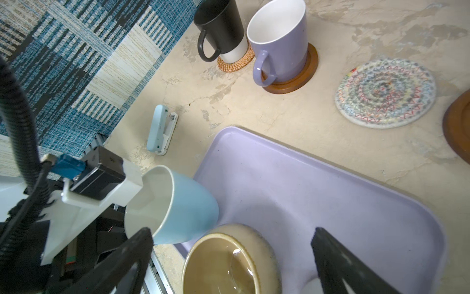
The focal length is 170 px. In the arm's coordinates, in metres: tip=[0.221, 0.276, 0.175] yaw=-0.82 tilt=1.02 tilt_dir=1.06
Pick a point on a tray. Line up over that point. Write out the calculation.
Tray: at (305, 178)
Going straight down, the gripper lands at: (283, 237)
Offset right in the picture ≈ 0.041 m
Offset up in the picture ≈ 0.069 m
Picture right, in the arm's axes = (cos(yaw), sin(yaw)) = (cos(-0.82), sin(-0.82)) = (0.682, -0.731)
Picture up, in the arm's axes = (-sin(yaw), cos(yaw)) = (0.731, 0.682)
Move = offset right · picture right + offset up · picture up = 0.041 · (0.682, -0.731) + 0.069 · (0.731, 0.682) = (0.078, 0.017) m
Target = tip + move = (0.221, 0.276) + (0.078, 0.017) = (0.299, 0.293) m
Distance to move = √(0.078² + 0.017²) = 0.080 m
Already lined up (within 0.02 m)? 0.080 ≥ 0.02, so no
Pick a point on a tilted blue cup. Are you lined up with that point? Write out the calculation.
Tilted blue cup: at (188, 206)
Going straight down, the gripper lands at: (283, 237)
Offset right in the picture ≈ -0.086 m
Offset up in the picture ≈ 0.031 m
Picture right, in the arm's axes = (cos(yaw), sin(yaw)) = (cos(-0.82), sin(-0.82)) = (0.682, -0.731)
Picture up, in the arm's axes = (-sin(yaw), cos(yaw)) = (0.731, 0.682)
Move = offset right · picture right + offset up · picture up = -0.086 · (0.682, -0.731) + 0.031 · (0.731, 0.682) = (-0.036, 0.084) m
Target = tip + move = (0.221, 0.276) + (-0.036, 0.084) = (0.185, 0.360) m
Distance to move = √((-0.036)² + 0.084²) = 0.091 m
Lined up (within 0.02 m)? 0.091 ≥ 0.02, so no
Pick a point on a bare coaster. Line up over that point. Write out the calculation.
Bare coaster: at (385, 92)
Going straight down, the gripper lands at: (283, 237)
Offset right in the picture ≈ 0.163 m
Offset up in the picture ≈ 0.163 m
Picture right, in the arm's axes = (cos(yaw), sin(yaw)) = (cos(-0.82), sin(-0.82)) = (0.682, -0.731)
Picture up, in the arm's axes = (-sin(yaw), cos(yaw)) = (0.731, 0.682)
Move = offset right · picture right + offset up · picture up = 0.163 · (0.682, -0.731) + 0.163 · (0.731, 0.682) = (0.230, -0.008) m
Target = tip + move = (0.221, 0.276) + (0.230, -0.008) = (0.451, 0.268) m
Distance to move = √(0.230² + (-0.008)²) = 0.230 m
Already lined up (within 0.02 m)? 0.230 ≥ 0.02, so no
